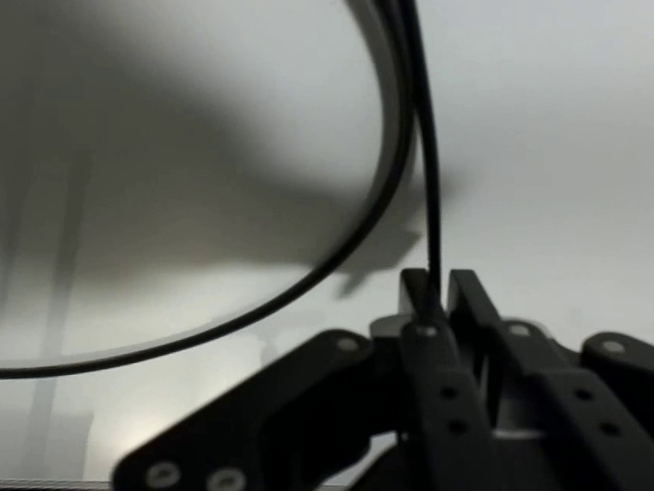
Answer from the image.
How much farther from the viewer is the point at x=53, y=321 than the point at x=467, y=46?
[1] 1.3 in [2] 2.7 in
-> 2
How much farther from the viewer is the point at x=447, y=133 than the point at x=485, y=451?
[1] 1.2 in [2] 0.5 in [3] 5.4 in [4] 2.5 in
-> 4
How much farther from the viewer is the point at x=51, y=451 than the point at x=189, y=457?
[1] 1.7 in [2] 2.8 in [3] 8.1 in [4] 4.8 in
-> 3
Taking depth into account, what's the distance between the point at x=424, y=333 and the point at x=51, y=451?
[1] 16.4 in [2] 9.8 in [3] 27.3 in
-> 2
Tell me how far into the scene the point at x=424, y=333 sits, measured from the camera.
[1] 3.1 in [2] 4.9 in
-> 2
